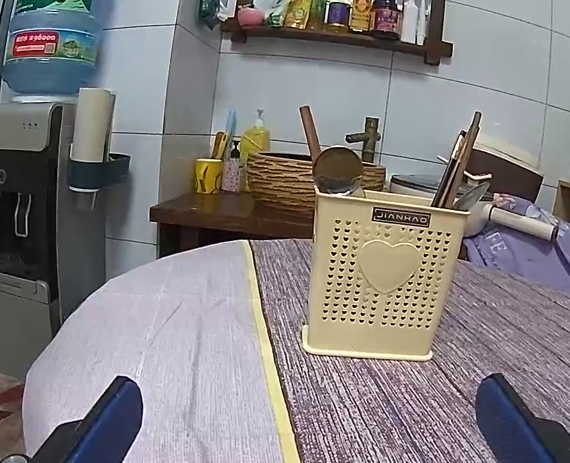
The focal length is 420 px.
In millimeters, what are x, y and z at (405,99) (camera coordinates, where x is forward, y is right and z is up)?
(1344, 408, 460)

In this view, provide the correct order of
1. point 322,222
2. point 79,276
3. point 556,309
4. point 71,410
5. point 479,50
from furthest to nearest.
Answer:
point 479,50 → point 79,276 → point 556,309 → point 322,222 → point 71,410

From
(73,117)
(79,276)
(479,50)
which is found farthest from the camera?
(479,50)

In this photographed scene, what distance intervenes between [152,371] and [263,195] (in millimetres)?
783

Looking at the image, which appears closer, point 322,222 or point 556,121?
point 322,222

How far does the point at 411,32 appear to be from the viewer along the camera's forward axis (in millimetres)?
1216

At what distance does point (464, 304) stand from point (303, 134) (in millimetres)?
982

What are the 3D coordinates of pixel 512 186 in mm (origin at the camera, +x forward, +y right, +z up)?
(1120, 684, 145)

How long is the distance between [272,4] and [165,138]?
619mm

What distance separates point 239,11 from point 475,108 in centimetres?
88.1

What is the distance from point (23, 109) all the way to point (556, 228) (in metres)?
1.267

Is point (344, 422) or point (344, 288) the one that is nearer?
point (344, 422)

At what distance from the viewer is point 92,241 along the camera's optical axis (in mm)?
1063

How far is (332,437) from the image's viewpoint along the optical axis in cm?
27.3

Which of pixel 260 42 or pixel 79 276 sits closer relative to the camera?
pixel 79 276

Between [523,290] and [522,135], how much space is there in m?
0.926

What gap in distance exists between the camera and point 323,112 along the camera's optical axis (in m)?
1.388

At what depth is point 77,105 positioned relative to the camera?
2.754 feet

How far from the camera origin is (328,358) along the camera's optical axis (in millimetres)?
389

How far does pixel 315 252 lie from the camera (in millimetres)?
378

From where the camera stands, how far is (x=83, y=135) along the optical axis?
2.786 feet

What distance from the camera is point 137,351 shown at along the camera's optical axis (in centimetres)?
35.9

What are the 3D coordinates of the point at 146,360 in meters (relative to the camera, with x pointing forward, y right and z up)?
(0.348, -0.126, -0.114)
